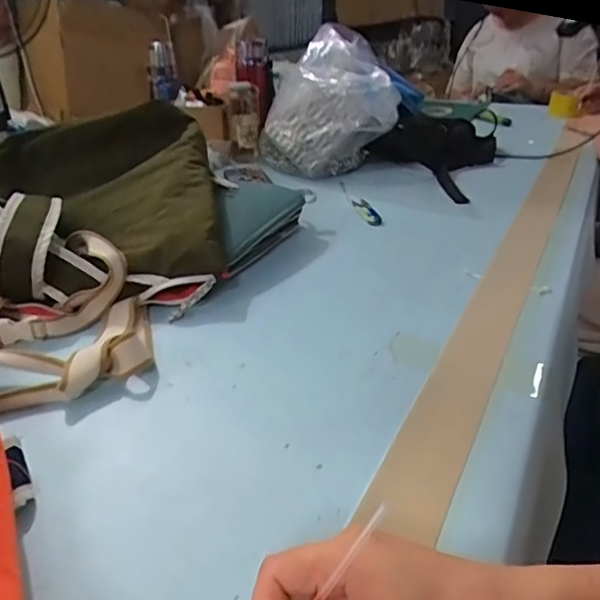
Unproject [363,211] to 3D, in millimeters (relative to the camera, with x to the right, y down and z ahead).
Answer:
(102, -141, 840)

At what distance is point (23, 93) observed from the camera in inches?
72.56

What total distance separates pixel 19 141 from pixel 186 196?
0.293 metres

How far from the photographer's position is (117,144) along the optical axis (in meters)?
0.747

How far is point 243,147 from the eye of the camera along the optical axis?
101.1 cm

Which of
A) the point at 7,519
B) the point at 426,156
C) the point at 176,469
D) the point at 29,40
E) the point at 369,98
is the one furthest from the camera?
the point at 29,40

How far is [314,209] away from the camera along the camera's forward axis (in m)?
0.822

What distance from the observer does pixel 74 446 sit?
0.432 meters

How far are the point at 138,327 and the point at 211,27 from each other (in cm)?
157.3

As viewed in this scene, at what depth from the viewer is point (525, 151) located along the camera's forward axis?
1.070 meters

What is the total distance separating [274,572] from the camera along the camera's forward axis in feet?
0.851

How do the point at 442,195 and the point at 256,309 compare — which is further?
the point at 442,195

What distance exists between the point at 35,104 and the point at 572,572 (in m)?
2.073

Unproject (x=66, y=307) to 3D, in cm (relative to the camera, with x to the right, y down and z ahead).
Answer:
(-26.1, 0.9, 59.1)

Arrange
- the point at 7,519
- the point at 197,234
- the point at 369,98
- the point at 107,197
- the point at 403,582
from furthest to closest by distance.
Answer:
1. the point at 369,98
2. the point at 107,197
3. the point at 197,234
4. the point at 7,519
5. the point at 403,582

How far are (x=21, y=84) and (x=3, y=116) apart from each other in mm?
353

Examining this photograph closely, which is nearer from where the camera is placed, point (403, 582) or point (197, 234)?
point (403, 582)

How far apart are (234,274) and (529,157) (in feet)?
2.284

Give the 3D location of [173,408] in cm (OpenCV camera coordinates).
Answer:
(-11.4, 9.8, 47.7)

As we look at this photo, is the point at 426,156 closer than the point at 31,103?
Yes

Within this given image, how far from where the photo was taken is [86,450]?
430mm

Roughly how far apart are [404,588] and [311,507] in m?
0.142

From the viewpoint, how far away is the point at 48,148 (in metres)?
0.757
